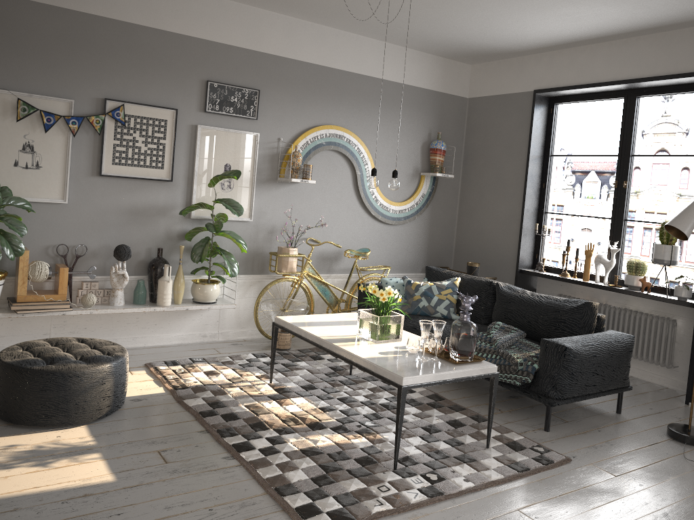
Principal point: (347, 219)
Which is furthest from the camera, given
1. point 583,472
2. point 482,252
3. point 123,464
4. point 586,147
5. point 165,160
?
point 586,147

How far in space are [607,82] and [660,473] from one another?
3404mm

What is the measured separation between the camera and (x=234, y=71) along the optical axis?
5.27 meters

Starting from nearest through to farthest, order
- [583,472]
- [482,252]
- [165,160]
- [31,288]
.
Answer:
1. [583,472]
2. [31,288]
3. [165,160]
4. [482,252]

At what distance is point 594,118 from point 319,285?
128 feet

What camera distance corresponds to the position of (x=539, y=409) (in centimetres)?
428

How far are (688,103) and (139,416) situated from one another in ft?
127

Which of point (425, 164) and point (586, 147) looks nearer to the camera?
point (425, 164)

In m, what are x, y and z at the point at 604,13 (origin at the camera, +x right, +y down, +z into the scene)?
(2.01, -1.61, 4.69)

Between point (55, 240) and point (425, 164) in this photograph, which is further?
point (425, 164)

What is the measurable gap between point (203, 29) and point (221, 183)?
1.32m

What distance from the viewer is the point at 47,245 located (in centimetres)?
456

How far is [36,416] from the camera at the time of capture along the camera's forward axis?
3240 millimetres

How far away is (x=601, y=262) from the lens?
548 centimetres

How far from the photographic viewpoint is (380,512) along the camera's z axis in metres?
2.69

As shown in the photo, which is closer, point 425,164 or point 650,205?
point 425,164

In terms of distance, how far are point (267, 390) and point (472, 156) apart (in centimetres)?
379

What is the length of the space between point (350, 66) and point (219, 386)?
11.0 feet

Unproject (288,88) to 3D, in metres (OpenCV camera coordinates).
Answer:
(-0.55, -1.22, 5.58)

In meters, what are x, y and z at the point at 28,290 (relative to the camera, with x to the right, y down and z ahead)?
(-2.39, 0.53, 4.51)

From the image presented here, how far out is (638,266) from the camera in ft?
17.1

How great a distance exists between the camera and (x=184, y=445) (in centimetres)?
322

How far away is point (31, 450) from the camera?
9.90 feet
